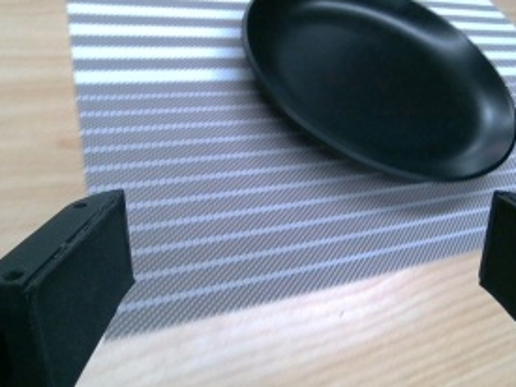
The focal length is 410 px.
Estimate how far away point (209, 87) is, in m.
0.27
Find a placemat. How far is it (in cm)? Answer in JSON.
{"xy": [265, 220], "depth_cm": 22.4}
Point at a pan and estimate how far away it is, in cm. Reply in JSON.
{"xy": [370, 70], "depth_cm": 31.7}
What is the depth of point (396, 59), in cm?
33.3
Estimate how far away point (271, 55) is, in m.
0.29
